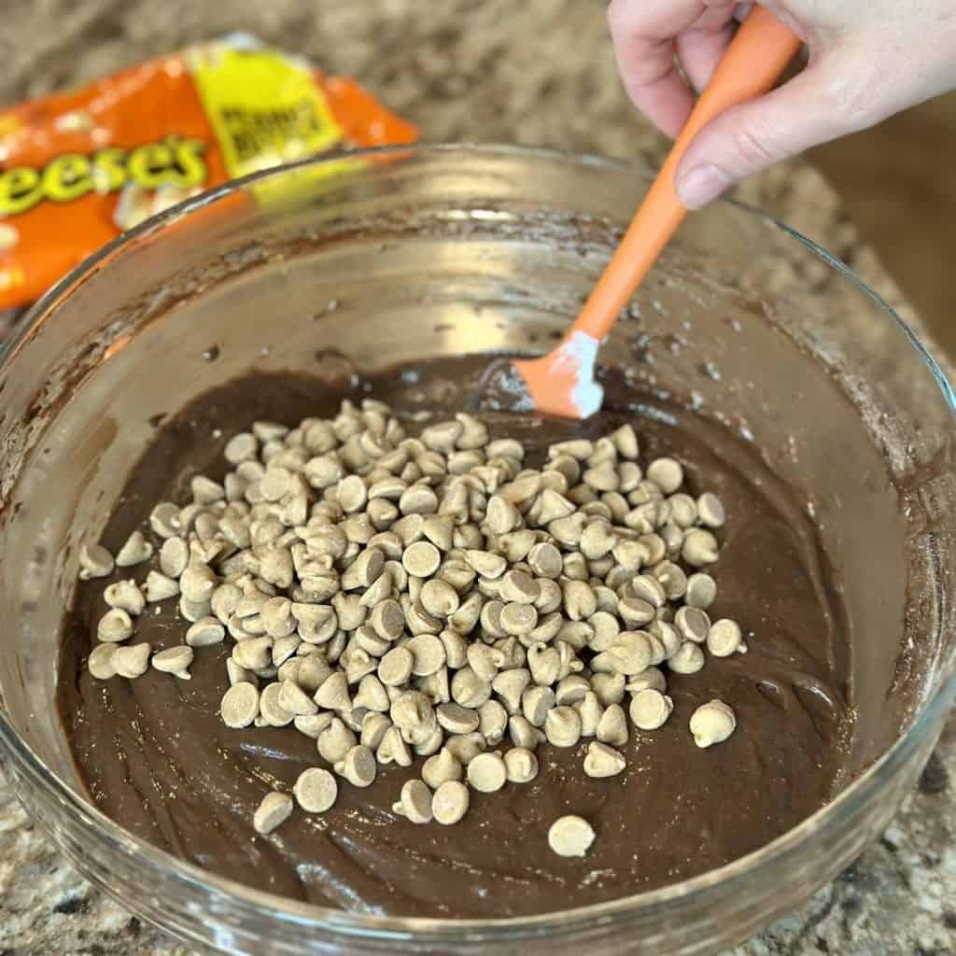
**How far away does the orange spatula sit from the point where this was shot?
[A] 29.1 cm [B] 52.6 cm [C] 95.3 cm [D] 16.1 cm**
B

